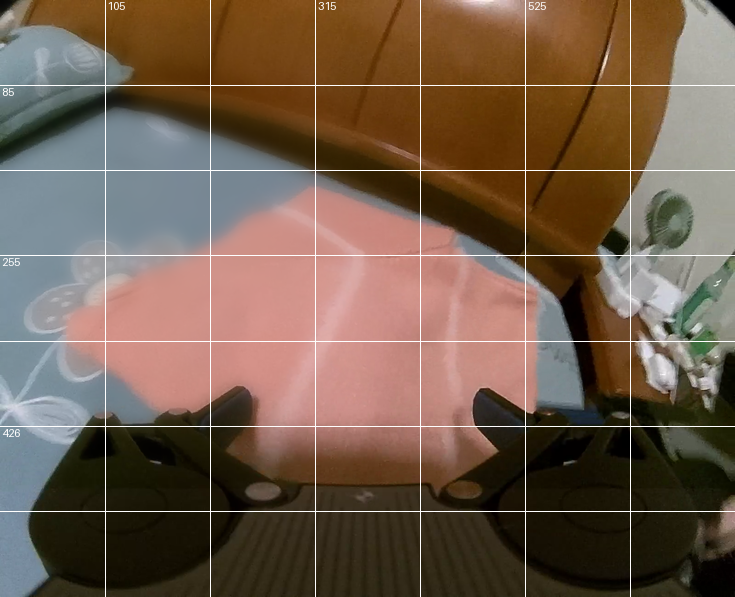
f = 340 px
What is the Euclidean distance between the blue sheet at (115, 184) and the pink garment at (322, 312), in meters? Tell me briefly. Looks like 0.33 meters.
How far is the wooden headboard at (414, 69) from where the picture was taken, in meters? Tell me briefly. Depth: 0.35 meters.
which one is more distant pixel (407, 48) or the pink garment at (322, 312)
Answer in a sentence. Pixel (407, 48) is the farther one.
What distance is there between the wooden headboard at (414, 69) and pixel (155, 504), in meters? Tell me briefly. Roughly 0.47 meters.
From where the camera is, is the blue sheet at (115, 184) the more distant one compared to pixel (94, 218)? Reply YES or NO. YES.
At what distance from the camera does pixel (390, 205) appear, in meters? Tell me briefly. Close to 0.43 meters.
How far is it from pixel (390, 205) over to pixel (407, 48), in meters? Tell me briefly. Somewhere around 0.22 meters.
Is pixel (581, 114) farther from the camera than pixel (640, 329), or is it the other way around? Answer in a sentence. It's pixel (640, 329).
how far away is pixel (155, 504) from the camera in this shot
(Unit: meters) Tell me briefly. Roughly 0.05 meters.
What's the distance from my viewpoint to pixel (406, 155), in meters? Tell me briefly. Around 0.40 meters.
